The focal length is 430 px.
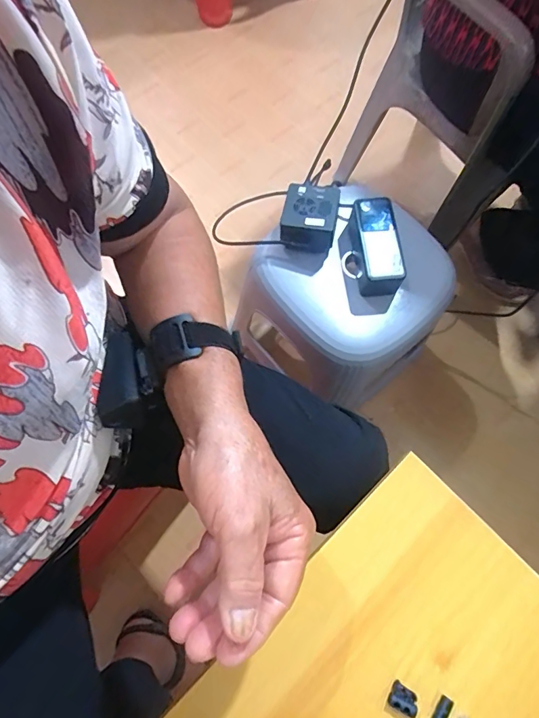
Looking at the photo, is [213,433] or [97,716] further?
[97,716]

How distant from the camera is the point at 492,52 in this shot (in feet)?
1.858

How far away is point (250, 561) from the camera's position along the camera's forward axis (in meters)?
0.217

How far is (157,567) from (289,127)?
1.022 metres

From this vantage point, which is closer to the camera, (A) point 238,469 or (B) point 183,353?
(A) point 238,469

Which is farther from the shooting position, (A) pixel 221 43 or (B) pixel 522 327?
(A) pixel 221 43

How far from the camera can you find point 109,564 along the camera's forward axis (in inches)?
29.99

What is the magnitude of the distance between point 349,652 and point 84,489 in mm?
213

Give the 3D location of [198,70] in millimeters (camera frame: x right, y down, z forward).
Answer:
(-178, -726, 1087)

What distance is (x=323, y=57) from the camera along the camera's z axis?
122.9cm

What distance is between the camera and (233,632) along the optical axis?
212 mm

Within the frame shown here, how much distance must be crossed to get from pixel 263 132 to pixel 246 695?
1.103 m

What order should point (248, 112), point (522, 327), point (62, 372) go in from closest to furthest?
point (62, 372), point (522, 327), point (248, 112)

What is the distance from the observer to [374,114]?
85.1 centimetres

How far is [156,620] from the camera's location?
0.704 metres

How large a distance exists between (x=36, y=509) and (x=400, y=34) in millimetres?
852

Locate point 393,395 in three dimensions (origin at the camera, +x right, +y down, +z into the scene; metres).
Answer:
(0.255, 0.075, 0.890)

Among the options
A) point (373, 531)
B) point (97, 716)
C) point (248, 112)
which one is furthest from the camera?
point (248, 112)

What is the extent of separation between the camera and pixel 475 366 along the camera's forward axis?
0.899 meters

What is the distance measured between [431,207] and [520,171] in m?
0.444

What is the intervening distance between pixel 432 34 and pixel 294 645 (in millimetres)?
842

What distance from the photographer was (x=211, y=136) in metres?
1.071

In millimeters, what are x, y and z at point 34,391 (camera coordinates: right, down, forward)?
(-119, 17, 218)
